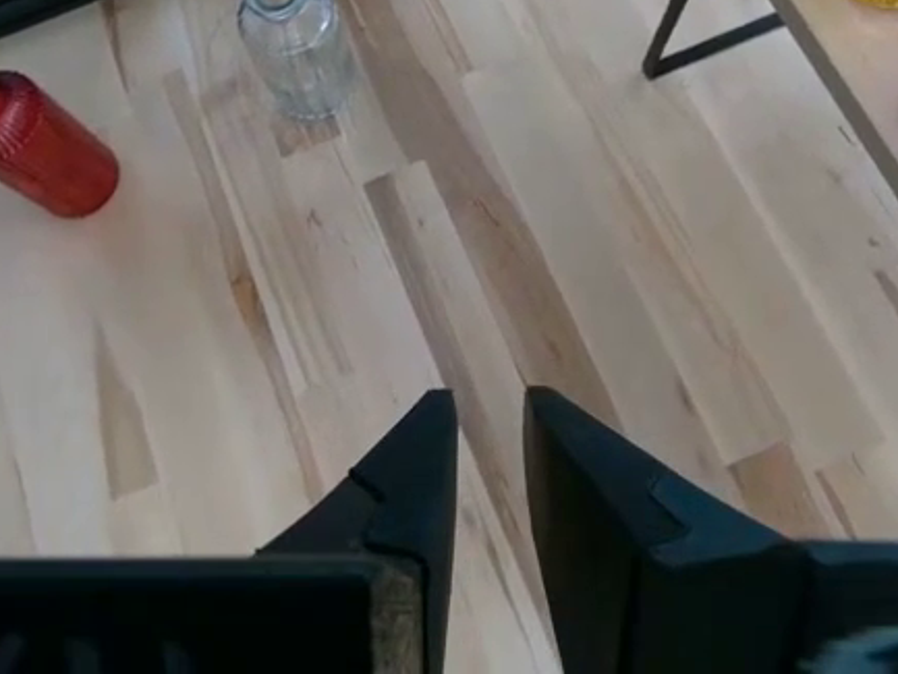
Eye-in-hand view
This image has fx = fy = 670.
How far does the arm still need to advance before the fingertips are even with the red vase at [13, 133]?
28.1 centimetres more.
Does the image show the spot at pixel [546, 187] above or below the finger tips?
In the image, the spot at pixel [546, 187] is above the finger tips.
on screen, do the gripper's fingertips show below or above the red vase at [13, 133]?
The gripper's fingertips appear below the red vase at [13, 133] in the photo.
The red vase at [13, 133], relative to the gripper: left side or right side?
Left, I think.
